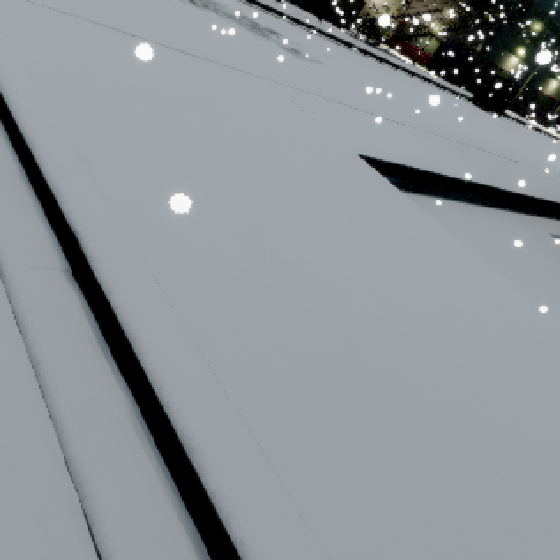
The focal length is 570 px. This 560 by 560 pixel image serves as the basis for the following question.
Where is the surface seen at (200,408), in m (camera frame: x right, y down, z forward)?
(-0.38, 0.57, 2.71)

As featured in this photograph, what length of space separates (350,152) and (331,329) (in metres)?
4.92

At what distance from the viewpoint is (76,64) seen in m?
5.62

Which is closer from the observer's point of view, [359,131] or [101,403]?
[101,403]

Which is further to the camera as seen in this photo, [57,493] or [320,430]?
[320,430]

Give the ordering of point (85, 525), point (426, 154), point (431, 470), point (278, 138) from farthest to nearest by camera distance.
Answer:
point (426, 154) > point (278, 138) > point (431, 470) > point (85, 525)

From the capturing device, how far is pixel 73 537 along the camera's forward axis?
90.6 inches

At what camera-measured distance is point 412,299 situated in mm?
5065

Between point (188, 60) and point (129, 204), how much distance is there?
4998 mm

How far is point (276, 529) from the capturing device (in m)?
2.44

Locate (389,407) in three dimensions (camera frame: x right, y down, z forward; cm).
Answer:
(64, 73, 360)

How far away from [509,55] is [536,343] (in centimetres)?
4173

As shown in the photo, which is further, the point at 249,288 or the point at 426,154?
the point at 426,154

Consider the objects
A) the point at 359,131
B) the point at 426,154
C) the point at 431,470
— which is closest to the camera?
the point at 431,470

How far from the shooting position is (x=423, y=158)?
1078cm

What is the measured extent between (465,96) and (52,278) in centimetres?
3619

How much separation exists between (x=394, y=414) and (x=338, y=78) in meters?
14.4

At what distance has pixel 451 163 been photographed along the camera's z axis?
38.8ft

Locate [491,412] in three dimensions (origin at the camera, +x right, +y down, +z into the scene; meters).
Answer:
(1.43, 0.87, 4.18)

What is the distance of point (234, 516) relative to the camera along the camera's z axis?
239cm

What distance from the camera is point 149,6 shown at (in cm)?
1150

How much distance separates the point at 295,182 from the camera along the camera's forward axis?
602 cm

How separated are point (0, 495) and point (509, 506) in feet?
8.72
